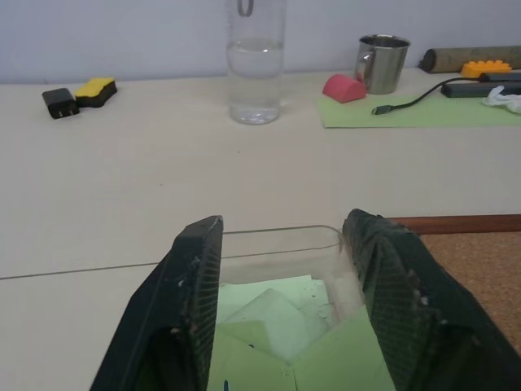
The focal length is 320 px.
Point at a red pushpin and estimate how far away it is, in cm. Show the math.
Position in the image: (340, 87)
Opposite edges: (327, 82), (363, 97)
Span in the image = √((363 − 327)² + (97 − 82)²) = 39 px
Actual span ≈ 5.9 cm
Distance from the camera = focal length × actual span / span in the image = 320 × 5.9 / 39 = 48.4 cm
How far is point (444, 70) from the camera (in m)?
0.56
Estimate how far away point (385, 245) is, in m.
0.07
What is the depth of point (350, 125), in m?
0.41
